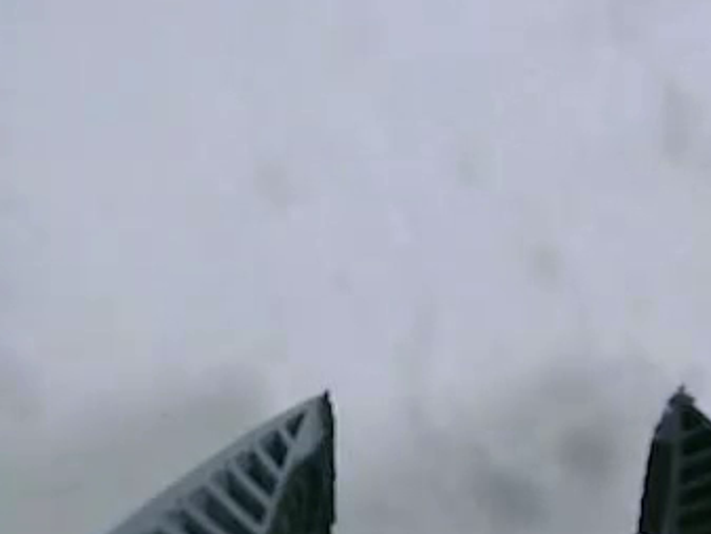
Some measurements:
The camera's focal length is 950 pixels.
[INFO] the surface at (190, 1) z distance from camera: 153 millimeters
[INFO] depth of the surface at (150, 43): 153 millimeters
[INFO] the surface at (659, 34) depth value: 140 millimeters
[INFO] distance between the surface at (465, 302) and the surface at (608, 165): 29 millimeters
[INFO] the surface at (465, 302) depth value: 141 millimeters
